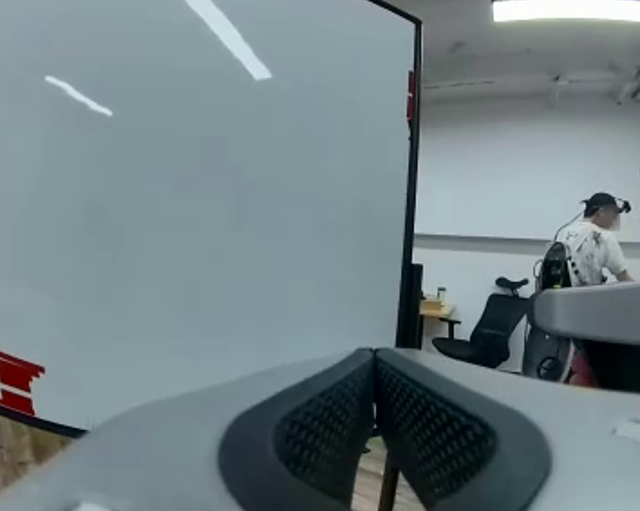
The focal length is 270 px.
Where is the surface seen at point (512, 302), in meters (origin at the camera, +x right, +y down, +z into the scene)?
(1.813, 0.509, 2.221)

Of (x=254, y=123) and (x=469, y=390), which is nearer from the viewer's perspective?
(x=469, y=390)

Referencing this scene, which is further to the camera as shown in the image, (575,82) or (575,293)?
(575,82)

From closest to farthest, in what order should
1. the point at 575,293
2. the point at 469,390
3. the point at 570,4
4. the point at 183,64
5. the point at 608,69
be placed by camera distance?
1. the point at 469,390
2. the point at 575,293
3. the point at 183,64
4. the point at 570,4
5. the point at 608,69

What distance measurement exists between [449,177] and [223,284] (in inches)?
113.99

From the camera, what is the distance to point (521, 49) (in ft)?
5.77

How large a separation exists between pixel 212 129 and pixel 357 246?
293 millimetres

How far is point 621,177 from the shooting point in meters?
1.60

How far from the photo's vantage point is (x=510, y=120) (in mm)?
2243

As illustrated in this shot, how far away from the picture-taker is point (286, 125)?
0.41 metres

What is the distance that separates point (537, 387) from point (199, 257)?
39.8cm

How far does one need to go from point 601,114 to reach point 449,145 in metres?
1.75

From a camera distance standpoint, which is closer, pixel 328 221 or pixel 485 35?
pixel 328 221

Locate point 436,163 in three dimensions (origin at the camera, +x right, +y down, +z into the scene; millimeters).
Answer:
(1302, -1033, 2756)

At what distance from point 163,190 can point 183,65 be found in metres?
0.20

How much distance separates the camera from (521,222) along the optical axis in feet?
7.34

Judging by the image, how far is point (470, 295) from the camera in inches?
100.17

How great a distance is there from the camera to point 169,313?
0.37 metres

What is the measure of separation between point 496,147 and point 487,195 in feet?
1.85

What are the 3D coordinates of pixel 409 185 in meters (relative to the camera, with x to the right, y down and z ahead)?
(0.167, -0.132, 0.480)

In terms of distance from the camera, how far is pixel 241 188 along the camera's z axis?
395 millimetres

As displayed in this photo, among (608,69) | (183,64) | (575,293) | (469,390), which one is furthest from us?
(608,69)

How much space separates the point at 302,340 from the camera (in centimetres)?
43.1
